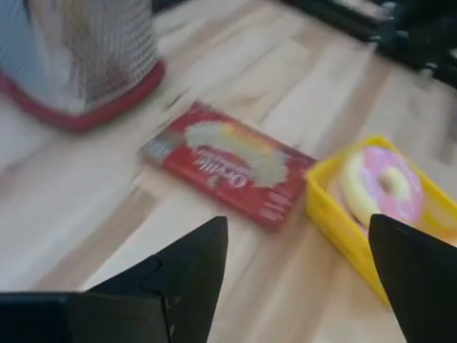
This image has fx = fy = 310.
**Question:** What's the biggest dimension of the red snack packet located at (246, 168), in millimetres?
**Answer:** It comes to about 164 mm.

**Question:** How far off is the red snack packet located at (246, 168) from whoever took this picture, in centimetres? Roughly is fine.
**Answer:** 34 cm, roughly.

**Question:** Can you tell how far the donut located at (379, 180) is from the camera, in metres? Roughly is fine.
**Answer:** About 0.29 m from the camera.

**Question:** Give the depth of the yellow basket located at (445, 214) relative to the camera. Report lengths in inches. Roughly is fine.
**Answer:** Its depth is about 12 in.

